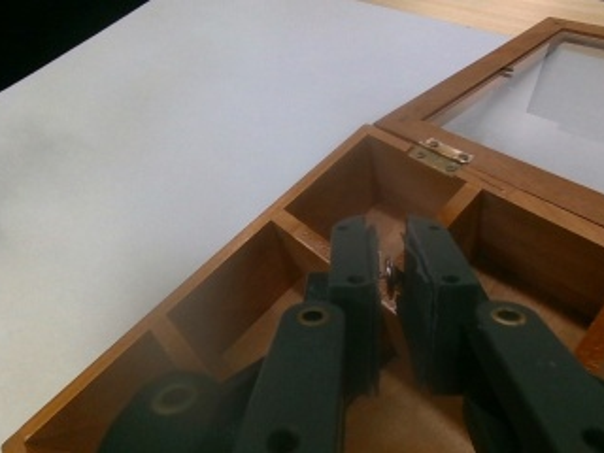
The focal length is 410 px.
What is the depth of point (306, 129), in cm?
28.7
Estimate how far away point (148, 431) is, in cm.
5.1
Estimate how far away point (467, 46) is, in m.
0.298
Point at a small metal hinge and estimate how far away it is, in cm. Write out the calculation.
Pixel: (433, 153)
Endpoints: (415, 146), (461, 165)
Size in pixels = √((461 − 415)² + (165 − 146)²) = 50 px
Real size ≈ 2.3 cm
Distance from the camera = focal length × real size / size in pixels = 410 × 2.3 / 50 = 18.9 cm
